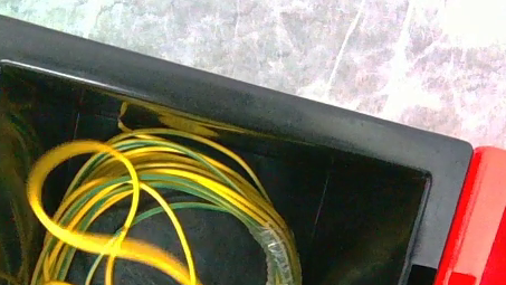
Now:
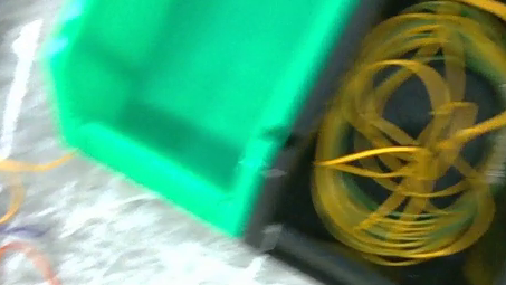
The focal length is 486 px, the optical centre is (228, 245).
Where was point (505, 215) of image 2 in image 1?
out of view
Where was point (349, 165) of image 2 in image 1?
out of view
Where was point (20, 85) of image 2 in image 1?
out of view
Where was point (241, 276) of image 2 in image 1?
out of view
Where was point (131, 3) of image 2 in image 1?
out of view
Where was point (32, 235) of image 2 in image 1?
out of view
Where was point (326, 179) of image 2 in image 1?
out of view
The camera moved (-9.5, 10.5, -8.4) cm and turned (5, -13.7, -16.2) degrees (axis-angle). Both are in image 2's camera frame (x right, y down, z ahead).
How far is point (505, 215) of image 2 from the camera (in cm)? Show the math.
Match in image 1: out of view, so can't triangulate
Depth by eye: about 24.8 cm
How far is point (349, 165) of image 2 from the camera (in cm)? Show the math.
Match in image 1: out of view, so can't triangulate
Depth by eye: about 26.7 cm
